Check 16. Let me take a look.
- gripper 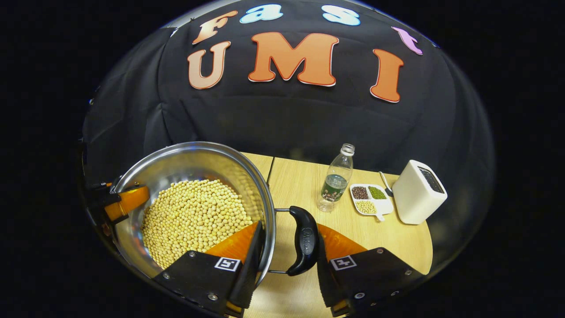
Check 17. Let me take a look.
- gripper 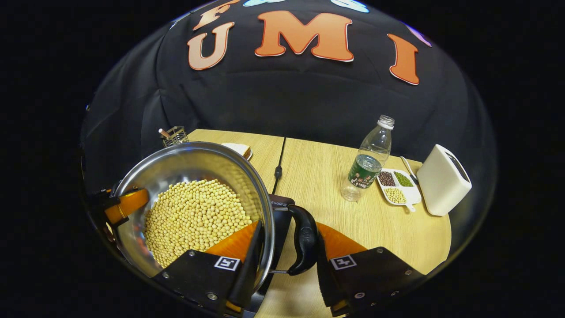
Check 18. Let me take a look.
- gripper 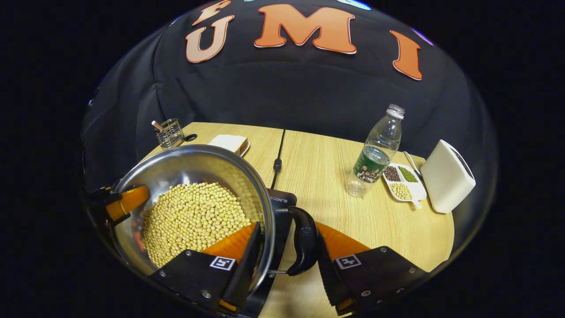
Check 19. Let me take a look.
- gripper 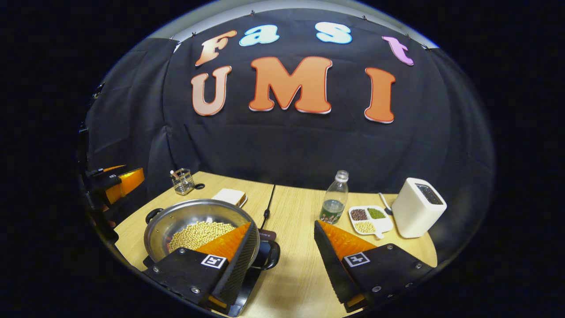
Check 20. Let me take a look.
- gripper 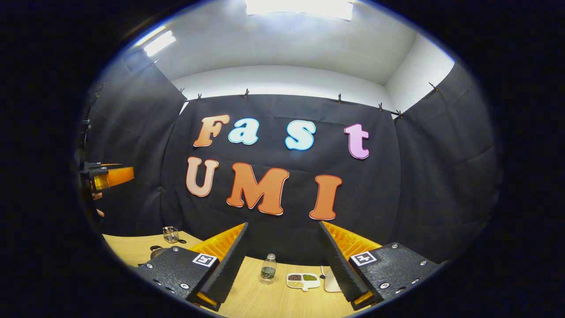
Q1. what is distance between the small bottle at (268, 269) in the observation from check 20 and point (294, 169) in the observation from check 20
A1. Approx. 58.7 cm

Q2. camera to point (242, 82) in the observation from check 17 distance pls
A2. Approx. 44.7 cm

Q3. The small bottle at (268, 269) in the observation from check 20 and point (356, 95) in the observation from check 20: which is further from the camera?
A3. Point (356, 95) in the observation from check 20

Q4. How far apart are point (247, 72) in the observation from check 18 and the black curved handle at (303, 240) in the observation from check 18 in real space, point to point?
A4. Approx. 55.1 cm

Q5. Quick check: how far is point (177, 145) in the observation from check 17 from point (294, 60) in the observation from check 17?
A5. Approx. 45.7 cm

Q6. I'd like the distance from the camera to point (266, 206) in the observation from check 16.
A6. Approx. 13.0 cm

